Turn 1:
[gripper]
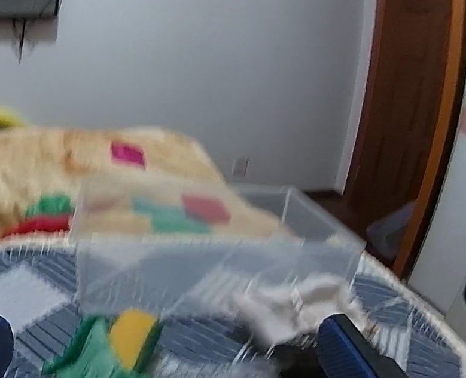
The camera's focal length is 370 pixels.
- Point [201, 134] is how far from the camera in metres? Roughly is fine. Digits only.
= 1.9
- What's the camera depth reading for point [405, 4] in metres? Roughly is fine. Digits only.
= 1.9
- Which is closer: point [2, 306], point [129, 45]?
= point [2, 306]
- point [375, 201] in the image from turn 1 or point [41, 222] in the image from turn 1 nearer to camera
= point [41, 222] in the image from turn 1
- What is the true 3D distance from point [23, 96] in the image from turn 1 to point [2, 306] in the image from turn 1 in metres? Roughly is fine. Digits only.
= 1.4
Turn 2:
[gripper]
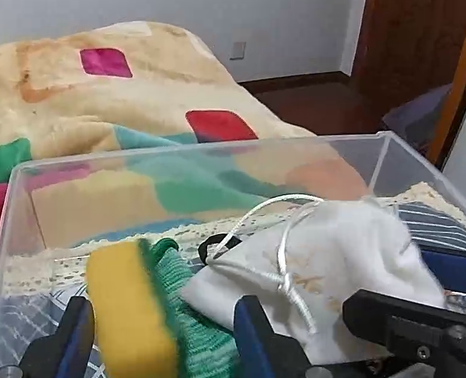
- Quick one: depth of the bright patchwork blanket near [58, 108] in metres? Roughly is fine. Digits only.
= 0.5
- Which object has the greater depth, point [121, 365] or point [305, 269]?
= point [305, 269]
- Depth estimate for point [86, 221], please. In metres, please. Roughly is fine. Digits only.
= 0.2
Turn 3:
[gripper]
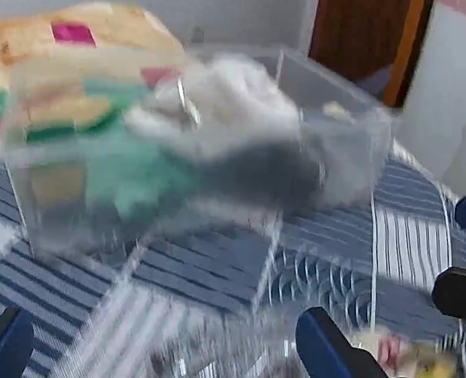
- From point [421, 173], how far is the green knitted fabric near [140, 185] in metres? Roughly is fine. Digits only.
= 0.3
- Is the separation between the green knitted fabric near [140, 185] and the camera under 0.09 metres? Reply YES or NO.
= NO
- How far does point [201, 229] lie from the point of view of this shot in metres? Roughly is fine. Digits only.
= 0.2
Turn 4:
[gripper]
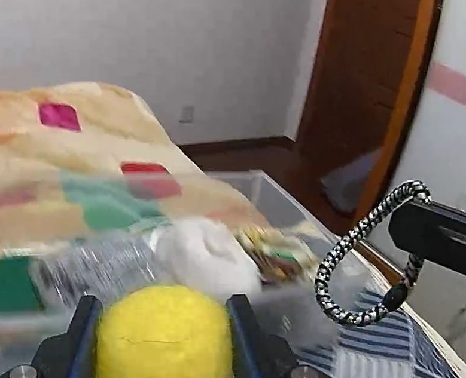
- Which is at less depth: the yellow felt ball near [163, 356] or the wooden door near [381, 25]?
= yellow felt ball
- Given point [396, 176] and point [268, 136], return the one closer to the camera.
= point [396, 176]
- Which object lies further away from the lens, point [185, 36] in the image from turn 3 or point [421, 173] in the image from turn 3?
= point [185, 36] in the image from turn 3
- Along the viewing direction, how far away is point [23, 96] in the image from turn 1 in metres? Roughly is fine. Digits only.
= 1.3
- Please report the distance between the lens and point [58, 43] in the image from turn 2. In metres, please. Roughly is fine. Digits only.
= 0.6
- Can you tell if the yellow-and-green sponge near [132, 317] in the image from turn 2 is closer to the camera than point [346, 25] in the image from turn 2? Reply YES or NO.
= YES
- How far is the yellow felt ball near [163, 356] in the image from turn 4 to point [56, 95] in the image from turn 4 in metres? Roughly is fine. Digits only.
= 0.8
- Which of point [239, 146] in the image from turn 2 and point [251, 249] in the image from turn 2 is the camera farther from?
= point [239, 146] in the image from turn 2
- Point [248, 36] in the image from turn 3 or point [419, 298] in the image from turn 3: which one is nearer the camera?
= point [419, 298] in the image from turn 3
